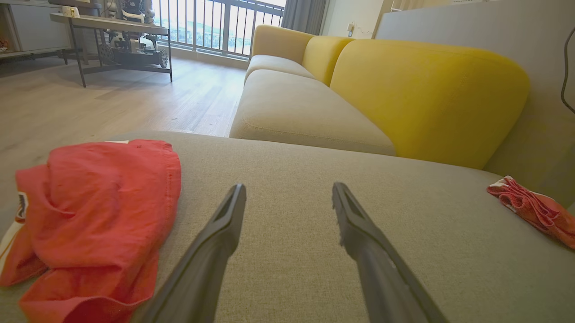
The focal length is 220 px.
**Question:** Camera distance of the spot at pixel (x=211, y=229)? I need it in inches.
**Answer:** 3.0 inches from the camera.

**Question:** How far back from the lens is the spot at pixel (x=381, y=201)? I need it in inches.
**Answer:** Around 13.6 inches.

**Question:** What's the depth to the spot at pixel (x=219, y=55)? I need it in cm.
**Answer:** Roughly 354.8 centimeters.

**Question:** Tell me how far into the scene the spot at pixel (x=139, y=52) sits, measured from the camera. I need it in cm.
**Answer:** Close to 236.9 centimeters.

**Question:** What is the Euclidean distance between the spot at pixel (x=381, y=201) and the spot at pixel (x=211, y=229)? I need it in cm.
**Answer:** I get 32.1 centimeters.

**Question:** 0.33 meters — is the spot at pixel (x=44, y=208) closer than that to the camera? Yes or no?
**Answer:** yes

